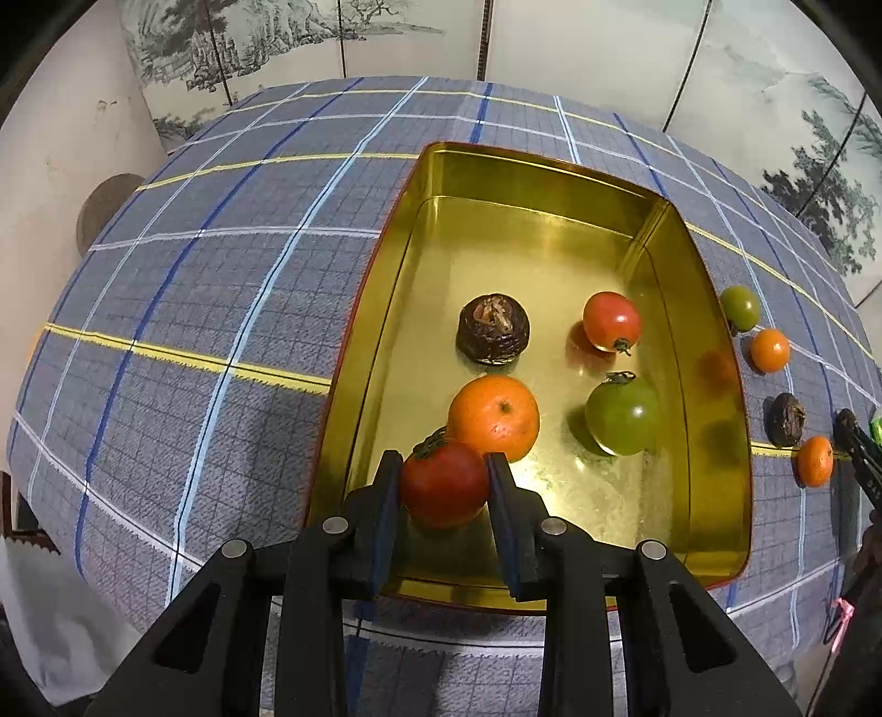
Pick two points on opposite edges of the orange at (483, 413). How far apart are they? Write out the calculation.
Physical size ≈ 3.6 cm
Edges: (450, 406), (539, 426)
Size in the image = √((539 - 450)² + (426 - 406)²) = 91 px
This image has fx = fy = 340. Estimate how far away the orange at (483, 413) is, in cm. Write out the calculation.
Depth = focal length × physical size / size in the image = 340 × 3.6 / 91 = 13.5 cm
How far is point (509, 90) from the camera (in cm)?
36.9
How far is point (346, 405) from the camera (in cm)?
12.3
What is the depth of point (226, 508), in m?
0.130
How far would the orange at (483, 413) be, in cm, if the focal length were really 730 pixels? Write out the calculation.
Depth = focal length × physical size / size in the image = 730 × 3.6 / 91 = 28.9 cm
